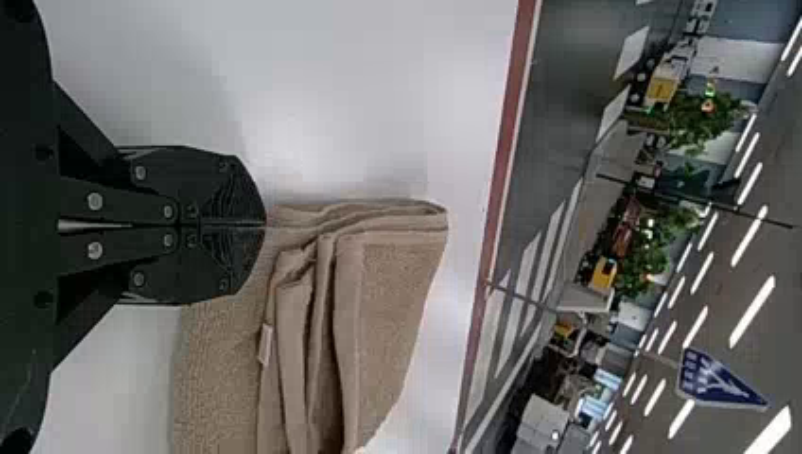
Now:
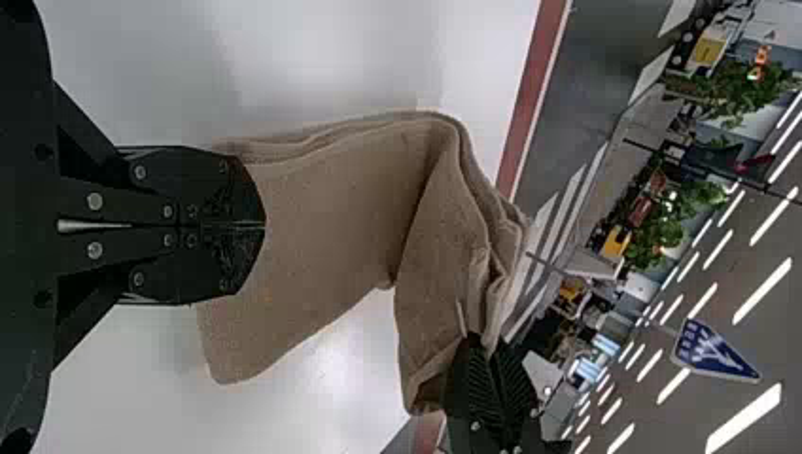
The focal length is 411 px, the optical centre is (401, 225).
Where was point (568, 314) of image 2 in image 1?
[566, 352]
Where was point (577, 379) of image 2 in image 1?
[584, 418]
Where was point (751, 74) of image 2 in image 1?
[704, 106]
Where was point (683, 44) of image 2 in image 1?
[638, 83]
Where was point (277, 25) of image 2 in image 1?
[248, 145]
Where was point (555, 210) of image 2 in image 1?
[540, 249]
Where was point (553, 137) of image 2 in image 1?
[529, 179]
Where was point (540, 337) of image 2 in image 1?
[541, 379]
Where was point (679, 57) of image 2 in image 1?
[637, 95]
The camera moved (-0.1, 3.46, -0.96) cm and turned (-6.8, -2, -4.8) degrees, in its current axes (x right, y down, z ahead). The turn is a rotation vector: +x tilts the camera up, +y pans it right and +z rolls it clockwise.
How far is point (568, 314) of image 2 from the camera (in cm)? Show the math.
In image 1: (566, 352)
Lens distortion: small
With the camera's turn undone = (566, 352) rotated by (6.8, 2, 4.8) degrees = (568, 315)
Shift in y = 315 - 314 = 1 px, too small to triangulate
Depth: about 883.6 cm
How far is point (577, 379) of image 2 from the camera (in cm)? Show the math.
In image 1: (584, 418)
Lens distortion: small
With the camera's turn undone = (584, 418) rotated by (6.8, 2, 4.8) degrees = (578, 378)
Shift in x = 578 - 577 = 1 px, too small to triangulate
Depth: about 877.4 cm
